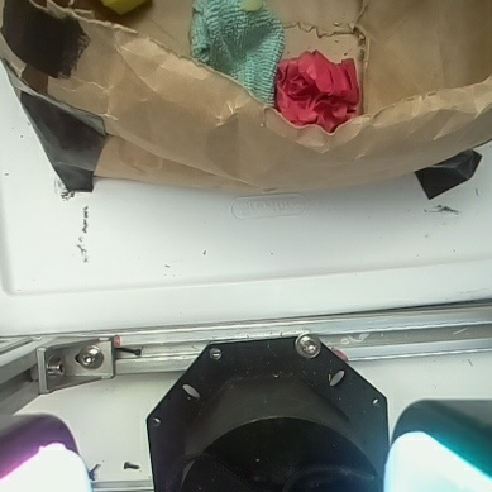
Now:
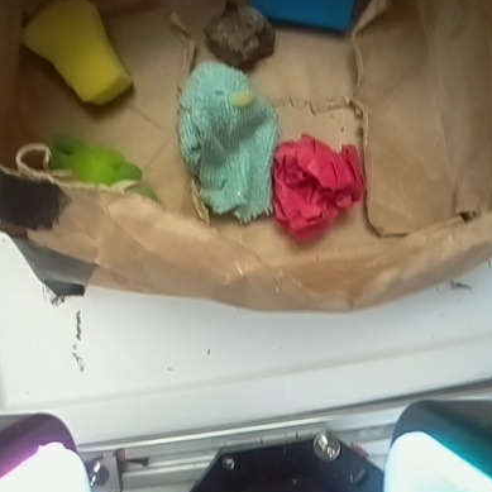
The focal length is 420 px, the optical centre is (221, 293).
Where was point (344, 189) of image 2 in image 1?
[340, 96]
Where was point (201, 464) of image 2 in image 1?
[190, 356]
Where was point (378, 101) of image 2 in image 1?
[381, 30]
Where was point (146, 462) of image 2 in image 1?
[139, 352]
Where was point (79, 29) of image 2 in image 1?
out of view
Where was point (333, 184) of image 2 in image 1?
[329, 89]
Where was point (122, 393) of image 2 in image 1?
[121, 285]
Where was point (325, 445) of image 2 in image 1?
[307, 343]
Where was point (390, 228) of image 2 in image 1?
hidden
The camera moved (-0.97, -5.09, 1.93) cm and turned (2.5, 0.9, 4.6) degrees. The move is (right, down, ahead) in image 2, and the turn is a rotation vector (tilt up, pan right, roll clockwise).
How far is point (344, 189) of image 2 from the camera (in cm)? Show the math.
Same point in image 1: (340, 96)
Lens distortion: too large to triangulate
Depth ≈ 21.5 cm
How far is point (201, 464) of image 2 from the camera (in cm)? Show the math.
Same point in image 1: (190, 356)
Lens distortion: small
With the camera's turn undone = (190, 356) rotated by (-2.5, -0.9, -4.6) degrees = (189, 378)
Shift in y = 378 - 464 = -86 px
Pixels from centre = 378 - 293 = 85 px
Depth = (focal length × move down - pixels from centre × move ahead) / shift = (420 × (-5.09) - 85 × 1.93) / (-86) = (-2137.8 - 164.05) / (-86) = -2301.85 / (-86) = 26.8 cm
